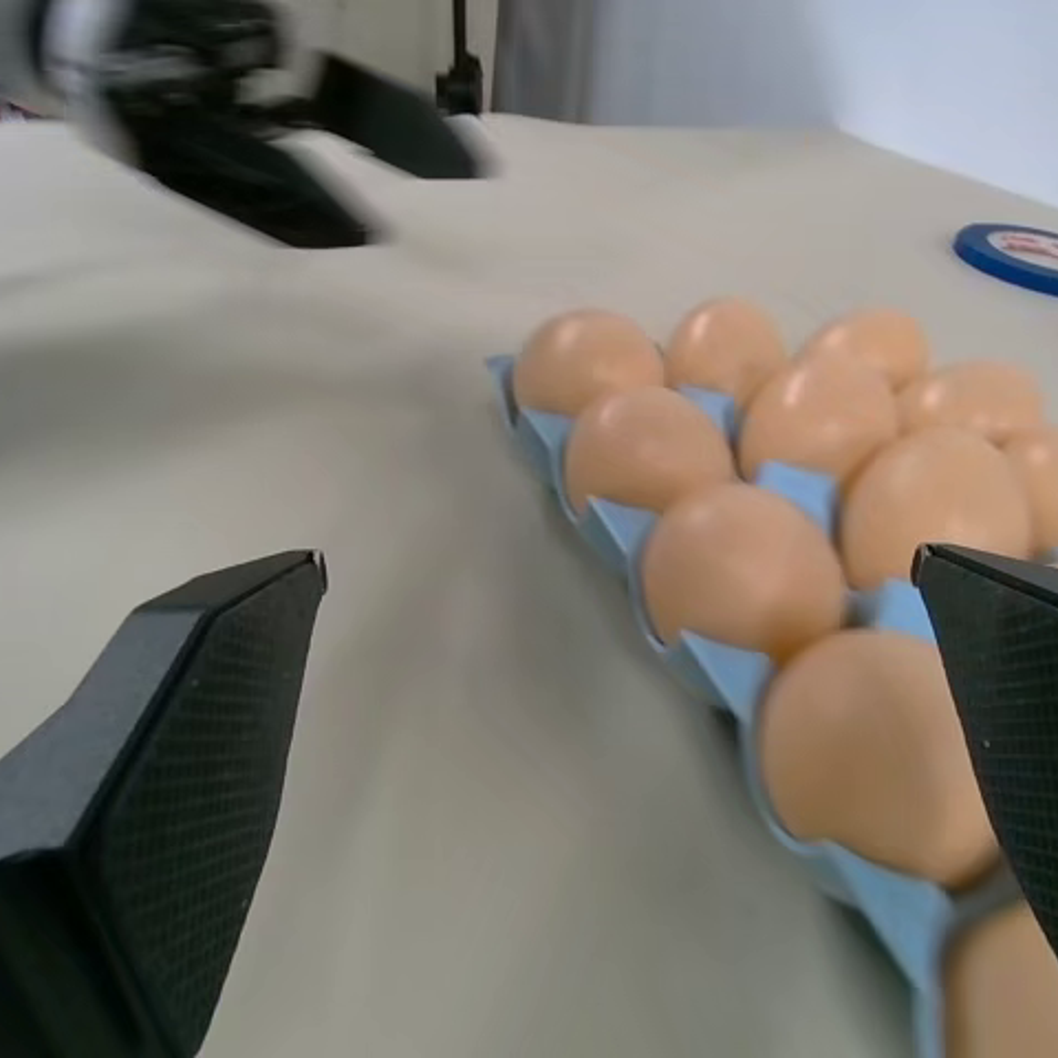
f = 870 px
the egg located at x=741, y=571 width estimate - 4.2 centimeters.
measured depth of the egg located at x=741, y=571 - 17.5 centimeters.
